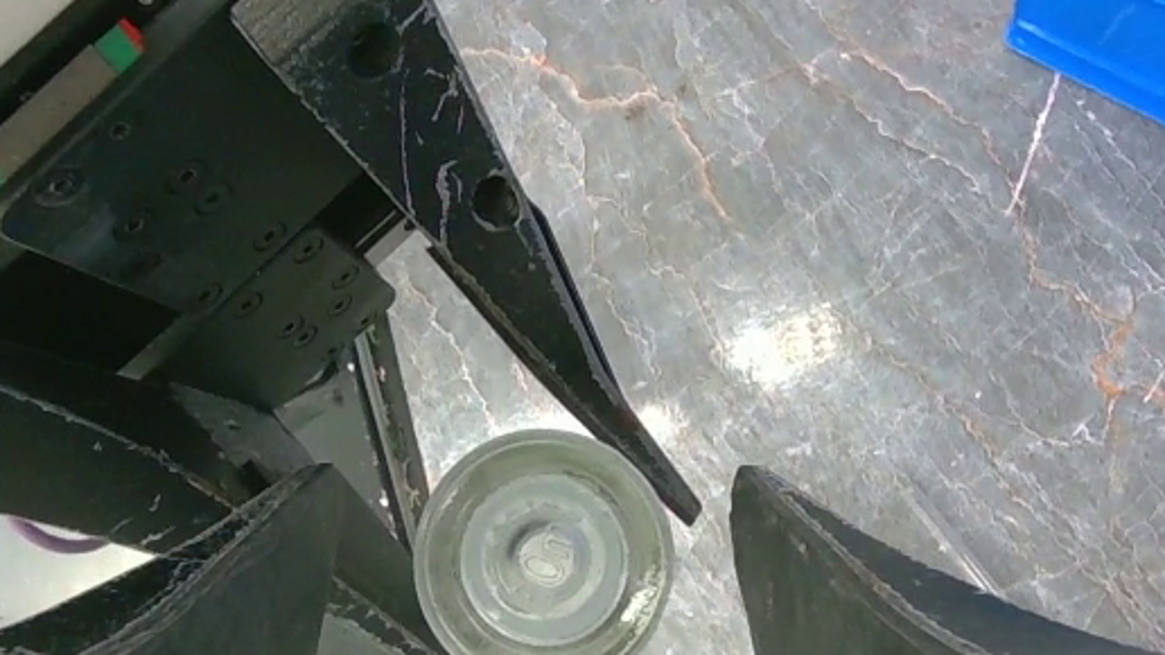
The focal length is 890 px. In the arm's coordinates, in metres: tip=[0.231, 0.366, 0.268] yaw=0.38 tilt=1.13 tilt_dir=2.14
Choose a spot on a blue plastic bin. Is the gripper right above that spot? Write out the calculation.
Blue plastic bin: pixel (1139, 30)
Where the gripper would land: (532, 489)
Error right in the image ~ 0.150 m
Error up in the image ~ 0.168 m
Image right, in the arm's axes = (cos(yaw), sin(yaw)) = (cos(0.38), sin(0.38)) = (0.929, 0.371)
Image up, in the arm's axes = (-sin(yaw), cos(yaw)) = (-0.371, 0.929)
Move = error right * image right + error up * image up = 0.150 * (0.929, 0.371) + 0.168 * (-0.371, 0.929) = (0.077, 0.212) m
Goal = tip + move = (0.231, 0.366) + (0.077, 0.212) = (0.308, 0.578) m
Length of the move = sqrt(0.077**2 + 0.212**2) = 0.226 m
Lined up (within 0.02 m)? 0.226 >= 0.02, so no
